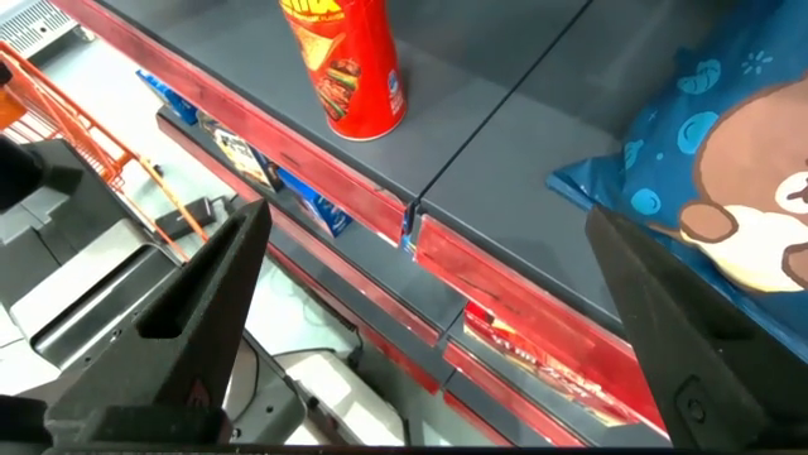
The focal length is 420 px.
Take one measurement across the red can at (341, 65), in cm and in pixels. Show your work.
Actual size ≈ 6.1 cm
Endpoints: (309, 73), (395, 54)
Apparent size = √((395 - 309)² + (73 - 54)²) = 88 px
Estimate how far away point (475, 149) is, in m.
0.313
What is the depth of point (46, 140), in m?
0.492
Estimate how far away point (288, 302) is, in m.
1.234
